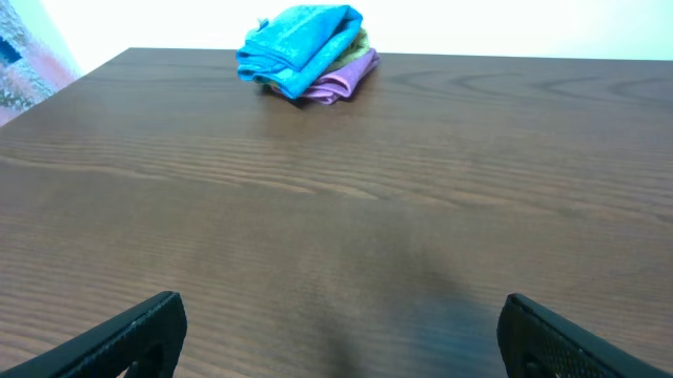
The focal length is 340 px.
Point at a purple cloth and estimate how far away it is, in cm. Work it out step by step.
Location: (332, 87)
Edges: (336, 70), (350, 95)
Span in pixels = √((350 - 336)² + (95 - 70)²) = 29 px
Physical span ≈ 3.6 cm
Distance from the camera = focal length × physical span / span in pixels = 340 × 3.6 / 29 = 42.2 cm
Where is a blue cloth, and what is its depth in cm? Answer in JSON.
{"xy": [296, 45], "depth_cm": 41.2}
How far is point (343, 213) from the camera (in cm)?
31.5
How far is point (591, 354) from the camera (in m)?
0.062
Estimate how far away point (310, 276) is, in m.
0.268
